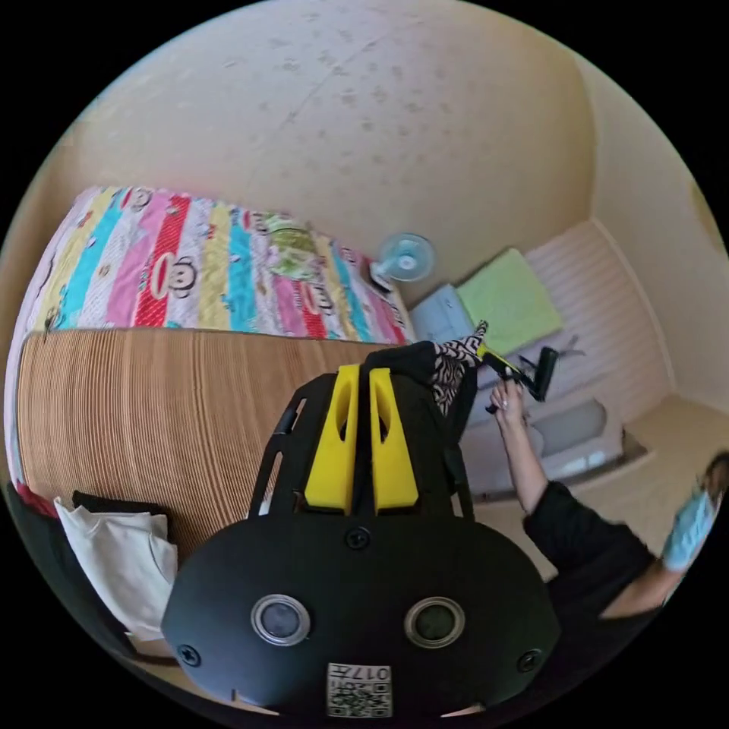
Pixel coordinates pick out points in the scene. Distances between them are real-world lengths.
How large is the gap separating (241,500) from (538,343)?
2.380 meters

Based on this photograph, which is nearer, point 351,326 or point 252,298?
point 252,298

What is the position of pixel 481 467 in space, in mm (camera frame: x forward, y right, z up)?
(2135, 1308, -1092)

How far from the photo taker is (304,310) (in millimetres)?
801

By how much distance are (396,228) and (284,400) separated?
3.979 feet

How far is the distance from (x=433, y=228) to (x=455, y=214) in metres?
0.180

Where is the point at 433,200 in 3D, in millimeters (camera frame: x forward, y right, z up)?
(990, 383, 1011)

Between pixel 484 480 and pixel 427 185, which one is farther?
pixel 484 480

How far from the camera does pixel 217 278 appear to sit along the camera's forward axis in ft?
1.824

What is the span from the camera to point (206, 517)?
0.317 metres

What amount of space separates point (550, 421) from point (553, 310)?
1.043m

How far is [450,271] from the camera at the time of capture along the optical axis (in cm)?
177.8

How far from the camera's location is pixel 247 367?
54.2 cm

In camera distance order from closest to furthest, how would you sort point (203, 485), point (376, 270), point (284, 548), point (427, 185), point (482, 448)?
point (284, 548) → point (203, 485) → point (427, 185) → point (376, 270) → point (482, 448)

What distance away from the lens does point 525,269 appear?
1524 mm

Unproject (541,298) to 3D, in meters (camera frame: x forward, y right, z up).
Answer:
(1.478, 1.539, 0.653)

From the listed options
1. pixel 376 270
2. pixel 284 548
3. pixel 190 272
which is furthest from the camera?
pixel 376 270

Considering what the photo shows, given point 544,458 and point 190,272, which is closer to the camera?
point 190,272

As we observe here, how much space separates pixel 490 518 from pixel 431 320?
184.7cm

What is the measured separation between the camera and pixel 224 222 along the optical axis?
2.061 ft

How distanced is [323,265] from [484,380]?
72.39 inches

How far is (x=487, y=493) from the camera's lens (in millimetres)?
2107

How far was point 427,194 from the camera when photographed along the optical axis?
0.943 metres
